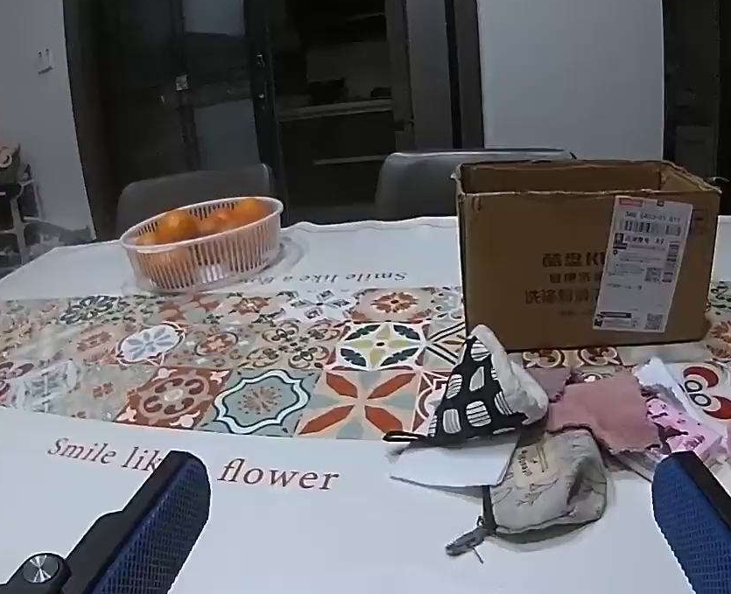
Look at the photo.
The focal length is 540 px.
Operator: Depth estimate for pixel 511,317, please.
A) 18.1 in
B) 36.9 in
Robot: A) 18.1 in
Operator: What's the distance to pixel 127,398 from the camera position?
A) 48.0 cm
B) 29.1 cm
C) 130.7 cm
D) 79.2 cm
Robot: A) 48.0 cm
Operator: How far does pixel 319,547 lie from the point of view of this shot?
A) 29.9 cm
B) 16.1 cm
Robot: A) 29.9 cm
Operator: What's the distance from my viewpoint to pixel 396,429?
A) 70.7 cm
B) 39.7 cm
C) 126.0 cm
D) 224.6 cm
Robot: B) 39.7 cm
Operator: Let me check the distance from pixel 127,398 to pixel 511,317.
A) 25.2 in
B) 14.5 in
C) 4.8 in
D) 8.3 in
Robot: B) 14.5 in
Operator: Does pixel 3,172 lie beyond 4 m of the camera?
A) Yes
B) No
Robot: B) No
